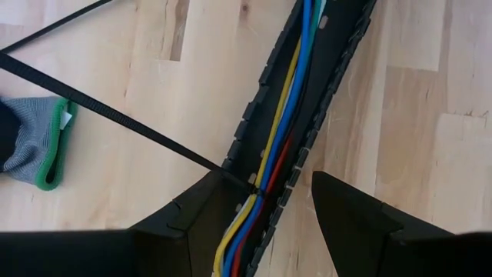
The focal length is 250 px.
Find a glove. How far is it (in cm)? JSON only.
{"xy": [33, 165], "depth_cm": 20.2}
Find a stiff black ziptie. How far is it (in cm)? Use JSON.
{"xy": [16, 47], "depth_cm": 22.6}
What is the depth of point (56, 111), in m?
0.205
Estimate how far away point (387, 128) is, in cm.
20.8
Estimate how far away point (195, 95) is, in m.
0.216
